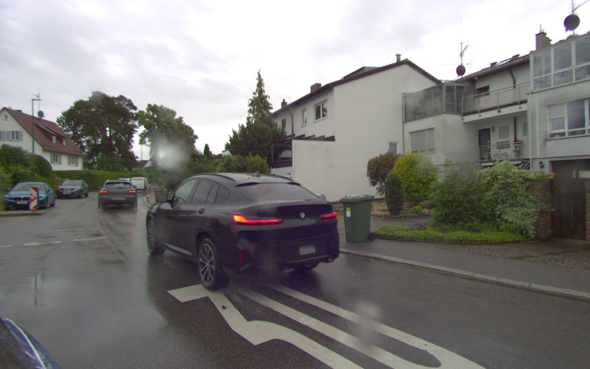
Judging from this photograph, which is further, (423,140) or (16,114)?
(16,114)

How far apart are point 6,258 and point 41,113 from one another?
54.5 metres

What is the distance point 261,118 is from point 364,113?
865 centimetres

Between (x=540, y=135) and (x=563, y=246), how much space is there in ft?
35.5

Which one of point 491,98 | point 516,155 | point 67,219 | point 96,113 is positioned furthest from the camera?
point 96,113

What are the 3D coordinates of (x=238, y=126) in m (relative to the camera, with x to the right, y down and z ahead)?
(-4.32, -4.30, 25.85)

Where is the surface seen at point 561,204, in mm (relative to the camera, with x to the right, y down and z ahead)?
(6348, 469, 7964)

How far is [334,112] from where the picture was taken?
22.1 metres

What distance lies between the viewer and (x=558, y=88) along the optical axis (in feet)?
50.6

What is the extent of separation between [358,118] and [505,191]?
1496 cm

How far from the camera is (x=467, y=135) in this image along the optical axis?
73.0ft

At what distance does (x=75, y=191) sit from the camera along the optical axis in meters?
29.9

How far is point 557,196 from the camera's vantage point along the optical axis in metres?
8.01

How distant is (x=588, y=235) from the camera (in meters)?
7.52

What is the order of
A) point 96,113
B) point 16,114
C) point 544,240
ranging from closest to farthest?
point 544,240
point 16,114
point 96,113

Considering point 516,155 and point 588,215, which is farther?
point 516,155

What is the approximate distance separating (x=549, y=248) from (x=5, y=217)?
64.3 ft

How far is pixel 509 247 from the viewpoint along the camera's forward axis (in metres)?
7.83

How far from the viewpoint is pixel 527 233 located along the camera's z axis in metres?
8.14

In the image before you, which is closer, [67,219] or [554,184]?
[554,184]

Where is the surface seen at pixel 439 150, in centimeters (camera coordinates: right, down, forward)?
(932, -216, 2167)

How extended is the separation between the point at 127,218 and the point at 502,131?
2173cm

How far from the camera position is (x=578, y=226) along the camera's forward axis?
767cm
